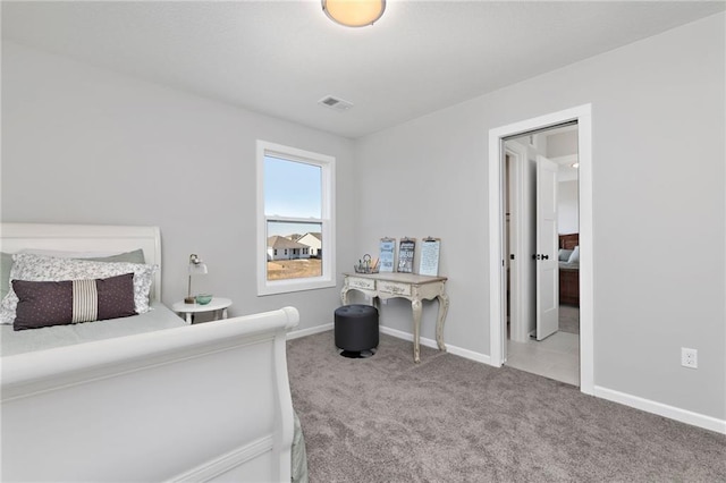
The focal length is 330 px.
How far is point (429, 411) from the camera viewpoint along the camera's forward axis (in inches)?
84.9

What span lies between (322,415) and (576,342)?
291cm

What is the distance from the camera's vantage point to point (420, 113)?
3.45m

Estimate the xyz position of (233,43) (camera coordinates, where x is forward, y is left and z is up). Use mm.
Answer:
(2209, 862, 1314)

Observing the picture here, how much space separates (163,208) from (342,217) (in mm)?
1970

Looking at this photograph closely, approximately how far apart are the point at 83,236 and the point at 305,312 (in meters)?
2.15

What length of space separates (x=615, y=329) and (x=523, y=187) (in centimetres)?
179

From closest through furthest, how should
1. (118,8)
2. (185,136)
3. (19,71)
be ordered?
(118,8)
(19,71)
(185,136)

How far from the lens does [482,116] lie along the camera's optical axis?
3020mm

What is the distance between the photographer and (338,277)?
4141mm

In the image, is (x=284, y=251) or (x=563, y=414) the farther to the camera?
(x=284, y=251)

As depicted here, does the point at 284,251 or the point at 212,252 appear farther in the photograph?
the point at 284,251

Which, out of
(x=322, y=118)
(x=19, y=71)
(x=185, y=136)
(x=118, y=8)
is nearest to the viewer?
(x=118, y=8)

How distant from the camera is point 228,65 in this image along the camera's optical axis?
249cm

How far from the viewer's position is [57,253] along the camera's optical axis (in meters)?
2.21

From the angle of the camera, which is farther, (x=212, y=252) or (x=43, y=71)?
(x=212, y=252)

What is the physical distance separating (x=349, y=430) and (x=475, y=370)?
54.2 inches

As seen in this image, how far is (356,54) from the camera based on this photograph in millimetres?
2346

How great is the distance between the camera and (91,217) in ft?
8.20

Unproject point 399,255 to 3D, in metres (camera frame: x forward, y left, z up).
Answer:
(3.72, -0.41, -0.16)

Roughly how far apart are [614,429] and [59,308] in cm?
324

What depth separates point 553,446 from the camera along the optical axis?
179 cm

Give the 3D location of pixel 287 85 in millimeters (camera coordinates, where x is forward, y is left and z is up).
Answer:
(2809, 637, 1317)
